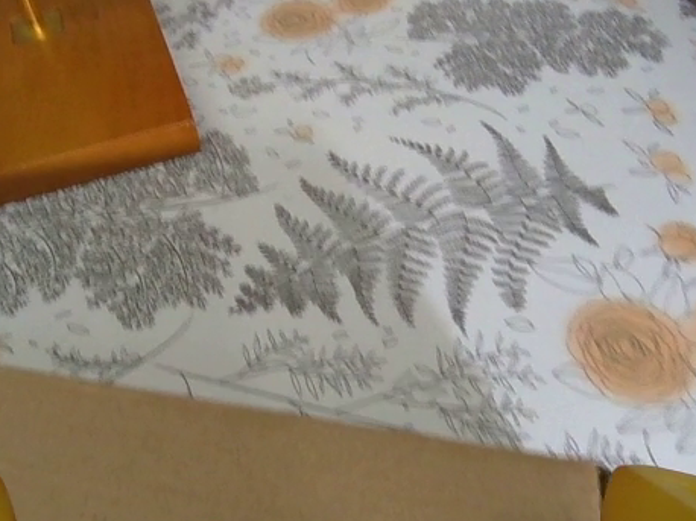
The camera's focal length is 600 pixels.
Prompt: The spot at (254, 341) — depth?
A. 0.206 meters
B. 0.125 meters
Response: A

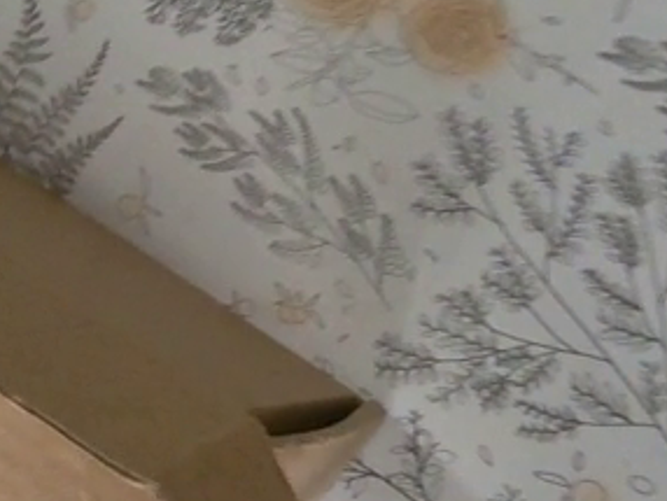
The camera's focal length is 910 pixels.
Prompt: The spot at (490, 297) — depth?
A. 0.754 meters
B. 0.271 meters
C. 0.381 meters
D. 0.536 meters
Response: B

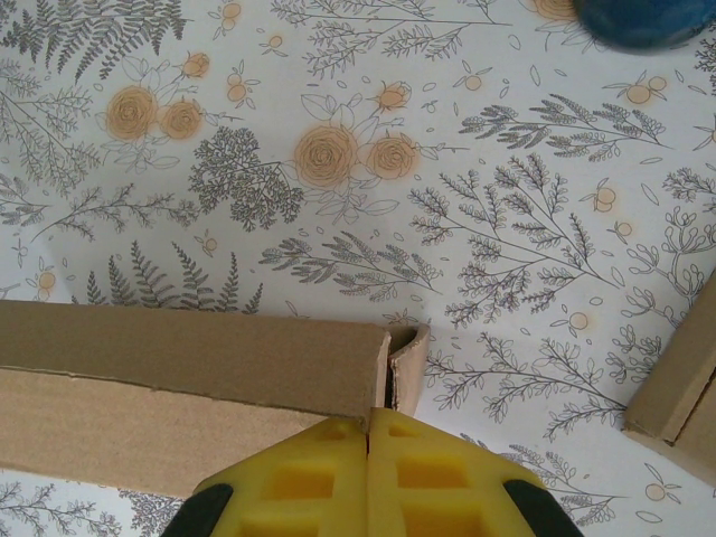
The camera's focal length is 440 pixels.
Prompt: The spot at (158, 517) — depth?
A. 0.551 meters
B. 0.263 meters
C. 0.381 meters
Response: B

